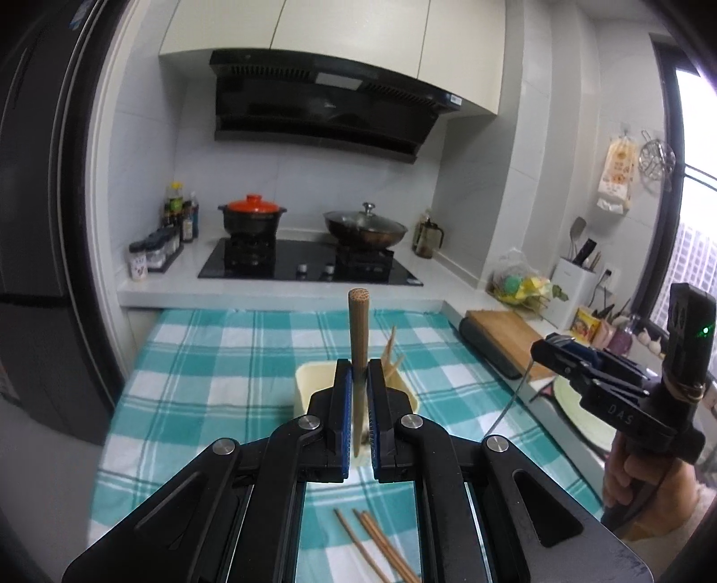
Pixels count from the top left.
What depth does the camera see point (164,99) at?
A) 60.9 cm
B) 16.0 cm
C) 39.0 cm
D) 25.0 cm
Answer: A
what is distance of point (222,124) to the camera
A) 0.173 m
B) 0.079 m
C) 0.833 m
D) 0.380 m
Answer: C
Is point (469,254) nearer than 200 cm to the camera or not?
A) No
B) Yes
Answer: B
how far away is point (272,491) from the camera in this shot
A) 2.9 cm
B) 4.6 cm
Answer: B
